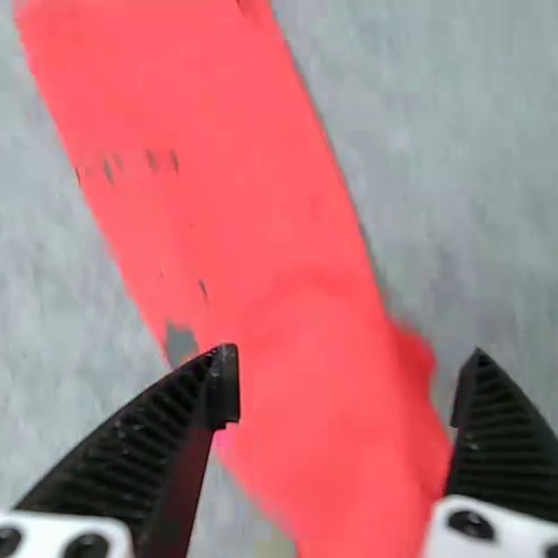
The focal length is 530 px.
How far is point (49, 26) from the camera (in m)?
0.301
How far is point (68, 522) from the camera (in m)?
0.073
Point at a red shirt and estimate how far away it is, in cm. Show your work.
Location: (214, 209)
Edges: (141, 313), (355, 213)
Size in the image = sqrt((355 - 141)^2 + (313 - 213)^2) = 236 px
True size ≈ 13.0 cm
Distance = focal length * true size / size in the image = 530 * 13.0 / 236 = 29.2 cm
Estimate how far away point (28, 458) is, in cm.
27.5
